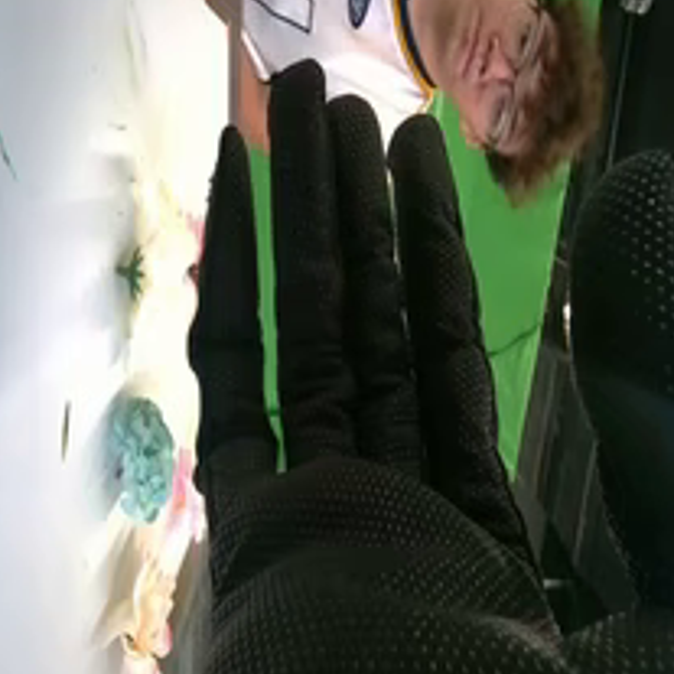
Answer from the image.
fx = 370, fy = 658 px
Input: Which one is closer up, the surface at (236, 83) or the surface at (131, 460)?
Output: surface at (131, 460)
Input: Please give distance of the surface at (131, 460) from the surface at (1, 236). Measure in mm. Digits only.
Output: 102
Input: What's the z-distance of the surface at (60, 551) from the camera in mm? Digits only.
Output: 190
